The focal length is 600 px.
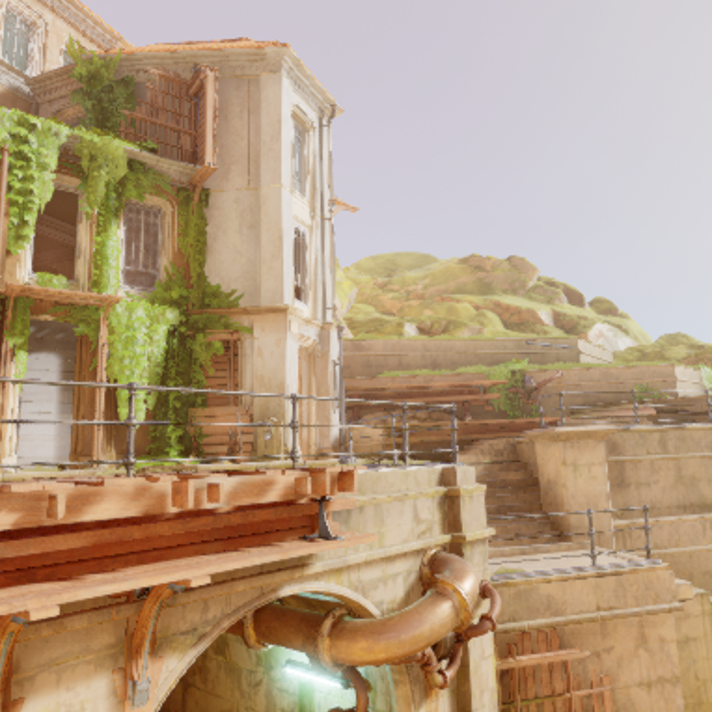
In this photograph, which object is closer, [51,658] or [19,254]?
[51,658]

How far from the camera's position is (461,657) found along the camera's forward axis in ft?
28.1

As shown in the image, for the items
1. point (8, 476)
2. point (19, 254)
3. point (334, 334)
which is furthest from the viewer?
point (334, 334)

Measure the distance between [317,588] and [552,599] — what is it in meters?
4.87

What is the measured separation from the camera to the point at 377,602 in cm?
766

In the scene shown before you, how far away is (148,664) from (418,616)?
3.11 meters

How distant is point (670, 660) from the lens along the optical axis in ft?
32.6

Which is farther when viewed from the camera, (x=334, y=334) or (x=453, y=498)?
(x=334, y=334)

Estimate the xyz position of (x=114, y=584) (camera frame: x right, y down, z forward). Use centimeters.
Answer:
(-175, 168, 456)

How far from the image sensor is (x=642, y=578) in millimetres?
10113

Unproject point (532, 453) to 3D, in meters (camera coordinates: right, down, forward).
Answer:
(4.53, 2.49, 14.86)

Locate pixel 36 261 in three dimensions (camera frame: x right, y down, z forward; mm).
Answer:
(-12265, -3651, 24206)

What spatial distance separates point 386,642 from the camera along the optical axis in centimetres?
700

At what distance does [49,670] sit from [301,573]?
2.53m

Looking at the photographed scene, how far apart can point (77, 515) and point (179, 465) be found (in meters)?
11.8

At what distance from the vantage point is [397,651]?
22.9ft

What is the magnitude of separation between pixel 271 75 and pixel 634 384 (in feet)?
54.2

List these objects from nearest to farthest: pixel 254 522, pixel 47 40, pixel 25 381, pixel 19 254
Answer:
pixel 25 381 → pixel 254 522 → pixel 19 254 → pixel 47 40

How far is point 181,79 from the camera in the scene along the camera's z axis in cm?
1909

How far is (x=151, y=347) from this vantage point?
17.3m

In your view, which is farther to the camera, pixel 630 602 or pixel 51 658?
pixel 630 602

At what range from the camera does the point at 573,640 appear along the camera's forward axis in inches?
382

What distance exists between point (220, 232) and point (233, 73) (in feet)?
17.4
